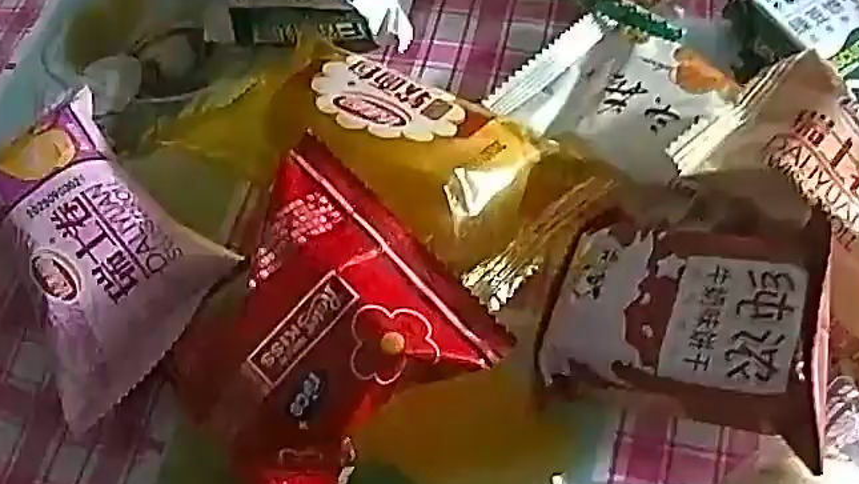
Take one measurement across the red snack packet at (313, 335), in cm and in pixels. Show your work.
Physical size ≈ 6.5 cm
Edges: (213, 435), (413, 237)
Apparent size = √((413 − 213)² + (435 − 237)²) = 281 px
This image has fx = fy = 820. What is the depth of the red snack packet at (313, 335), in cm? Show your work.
Distance = focal length × physical size / apparent size = 820 × 6.5 / 281 = 19.0 cm
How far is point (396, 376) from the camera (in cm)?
17.2
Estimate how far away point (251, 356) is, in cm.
18.1
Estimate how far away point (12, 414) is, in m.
0.231
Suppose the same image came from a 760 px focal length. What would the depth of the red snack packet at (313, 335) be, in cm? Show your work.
Distance = focal length × physical size / apparent size = 760 × 6.5 / 281 = 17.6 cm
